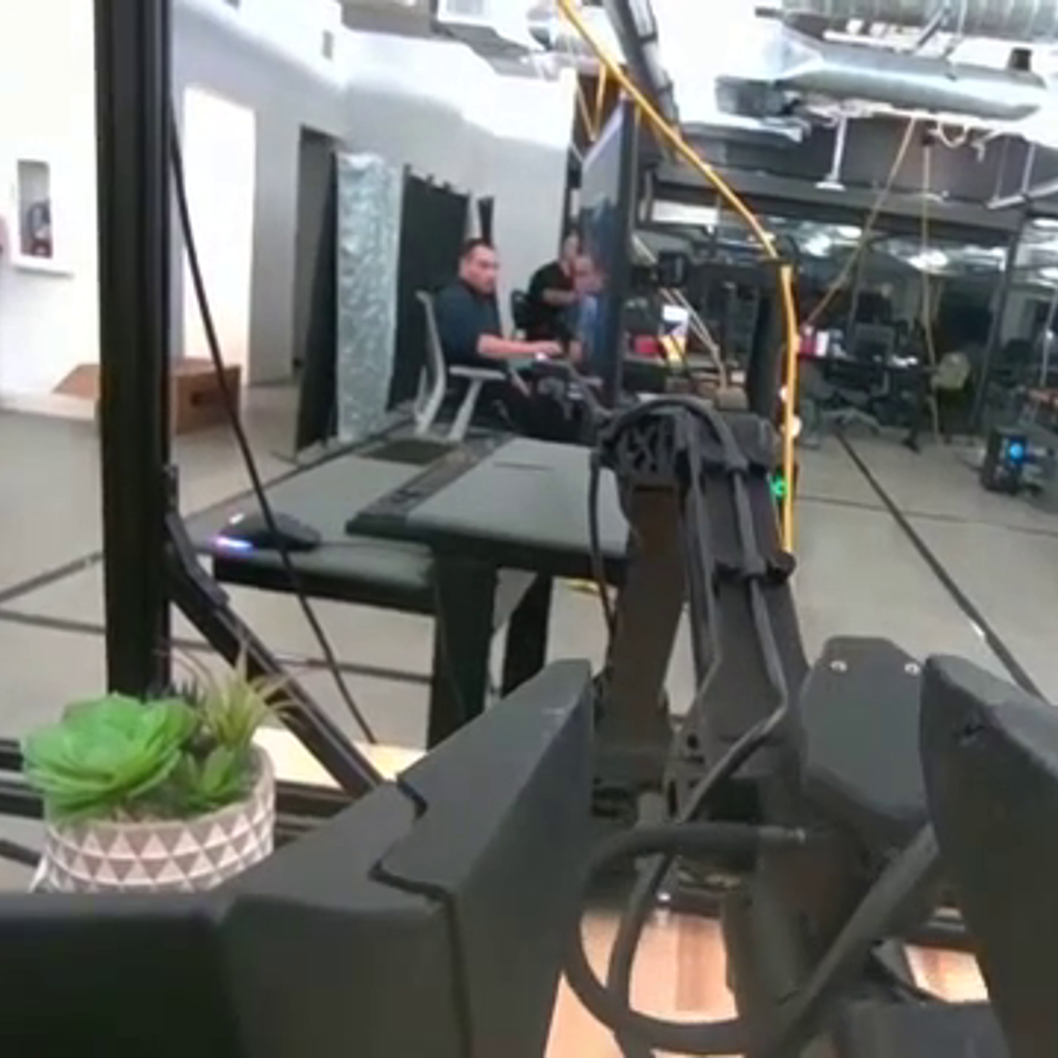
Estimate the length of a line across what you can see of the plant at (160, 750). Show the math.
True span ≈ 8.2 cm
Edge pixels: (142, 700), (186, 818)
Span in pixels = √((186 - 142)² + (818 - 700)²) = 126 px
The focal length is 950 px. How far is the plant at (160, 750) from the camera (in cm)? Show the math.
Distance from the camera = focal length × true span / span in pixels = 950 × 8.2 / 126 = 61.8 cm
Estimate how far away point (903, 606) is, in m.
4.188
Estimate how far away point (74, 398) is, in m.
5.318
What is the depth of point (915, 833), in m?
0.258
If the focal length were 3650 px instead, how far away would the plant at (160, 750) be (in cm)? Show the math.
Distance from the camera = focal length × true span / span in pixels = 3650 × 8.2 / 126 = 237.5 cm
